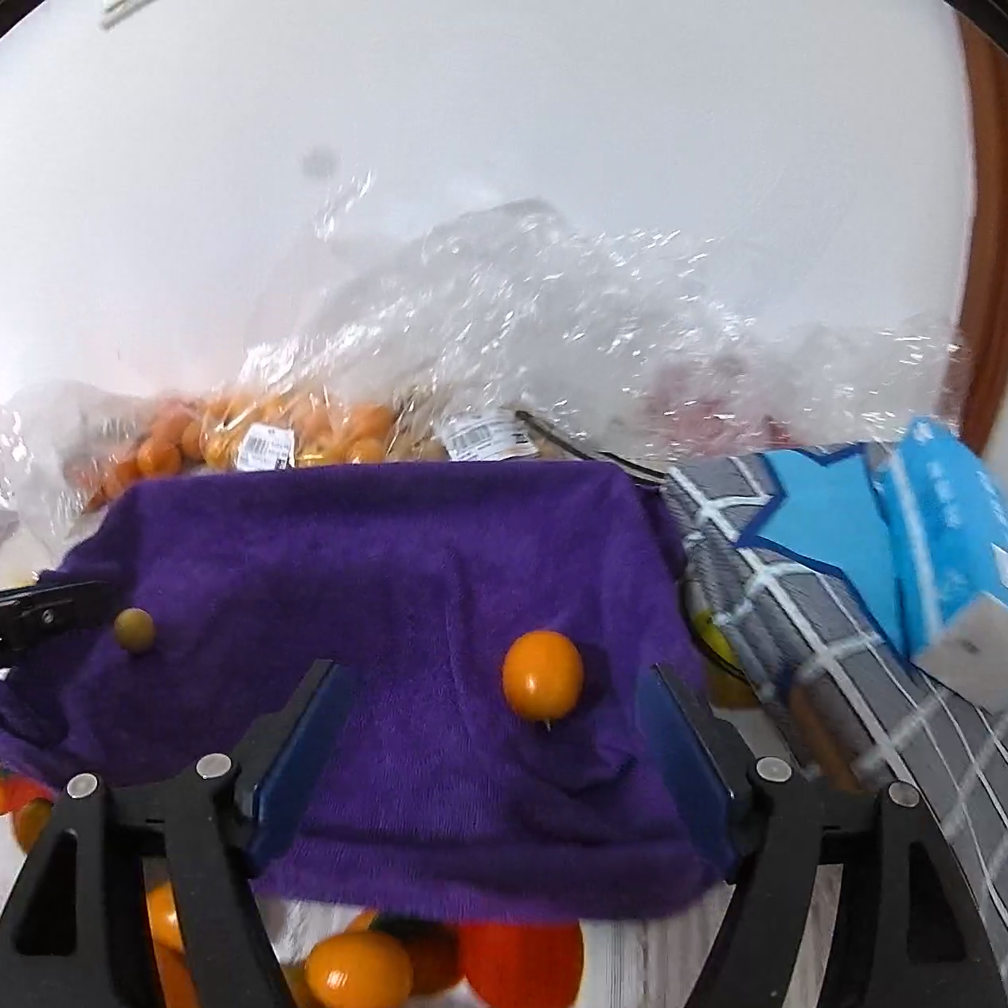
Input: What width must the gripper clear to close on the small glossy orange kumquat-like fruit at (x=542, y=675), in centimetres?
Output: That'd be about 3.2 centimetres.
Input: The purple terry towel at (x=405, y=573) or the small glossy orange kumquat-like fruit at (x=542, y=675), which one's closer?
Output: The small glossy orange kumquat-like fruit, by the look of it.
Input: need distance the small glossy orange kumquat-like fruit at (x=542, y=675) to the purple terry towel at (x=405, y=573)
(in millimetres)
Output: roughly 106 millimetres
